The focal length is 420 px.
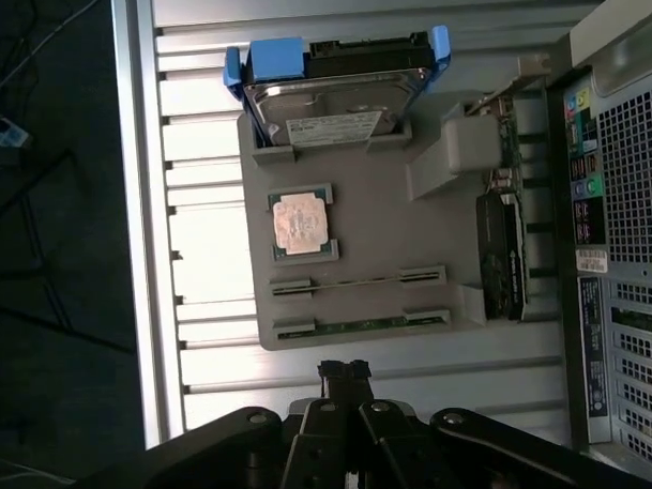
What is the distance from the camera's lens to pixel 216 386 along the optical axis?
0.374 meters

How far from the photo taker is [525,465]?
0.273 ft

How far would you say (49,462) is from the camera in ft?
3.916

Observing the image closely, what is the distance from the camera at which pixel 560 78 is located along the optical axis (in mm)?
339

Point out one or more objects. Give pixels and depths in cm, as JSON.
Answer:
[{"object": "gray holder", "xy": [387, 234], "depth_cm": 36.4}, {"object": "ram", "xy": [359, 325], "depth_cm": 36.2}]

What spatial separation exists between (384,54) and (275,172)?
0.167 m

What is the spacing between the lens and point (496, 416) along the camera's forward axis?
0.372 m

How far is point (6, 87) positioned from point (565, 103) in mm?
1435

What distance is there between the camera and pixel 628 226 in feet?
0.980

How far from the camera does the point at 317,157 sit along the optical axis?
14.30 inches

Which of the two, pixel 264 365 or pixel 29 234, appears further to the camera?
pixel 29 234

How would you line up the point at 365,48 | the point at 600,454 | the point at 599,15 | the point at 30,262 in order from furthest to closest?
the point at 30,262 > the point at 600,454 > the point at 599,15 > the point at 365,48

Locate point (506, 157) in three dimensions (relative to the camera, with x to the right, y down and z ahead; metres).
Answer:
(0.129, -0.062, 0.301)

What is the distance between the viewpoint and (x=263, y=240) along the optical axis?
364 millimetres

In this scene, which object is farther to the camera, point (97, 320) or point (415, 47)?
point (97, 320)

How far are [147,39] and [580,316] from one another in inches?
17.67

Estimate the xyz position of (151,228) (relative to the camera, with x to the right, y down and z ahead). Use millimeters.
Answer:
(-156, -14, 373)

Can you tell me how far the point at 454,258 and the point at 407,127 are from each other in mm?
119
